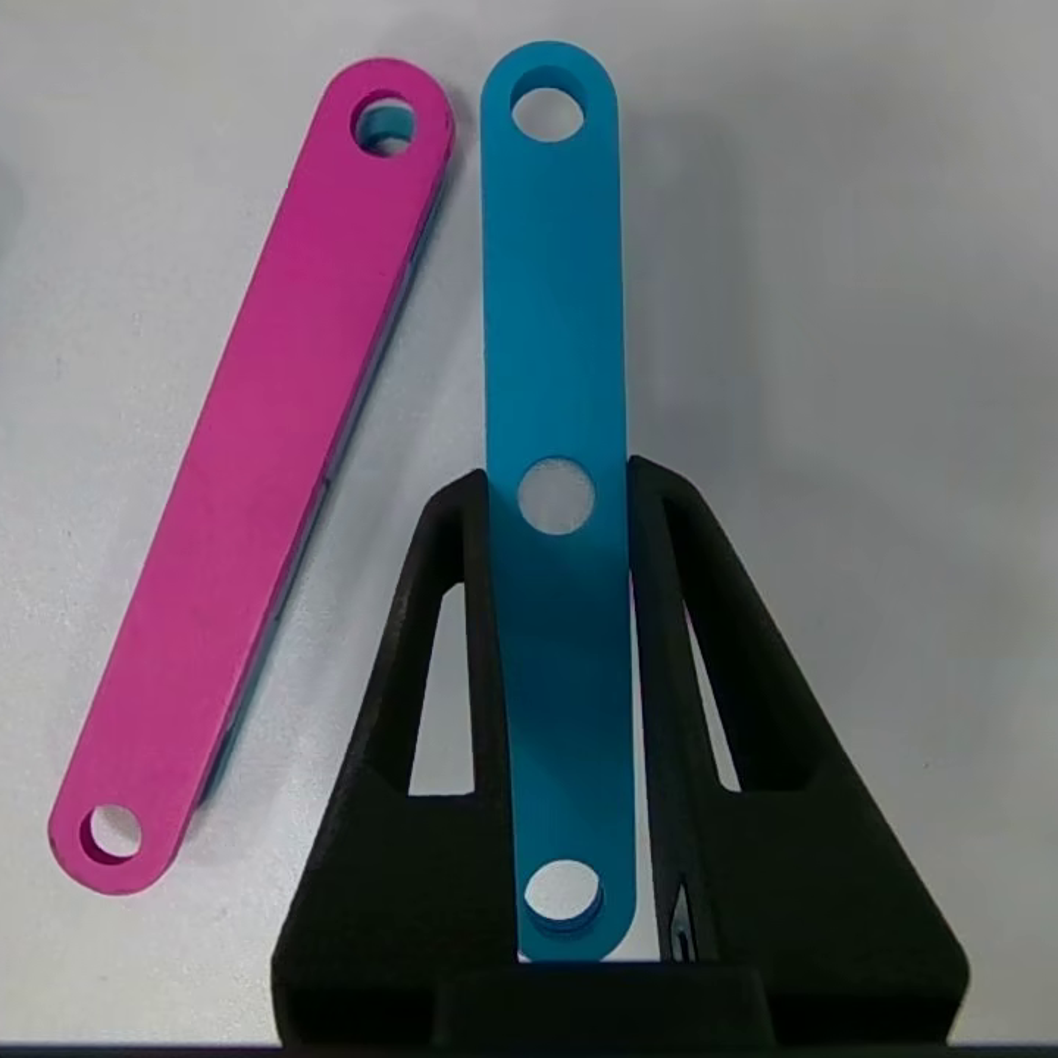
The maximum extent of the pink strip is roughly 129 mm.
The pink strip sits 136 mm from the camera.
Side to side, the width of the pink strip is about 20 mm.
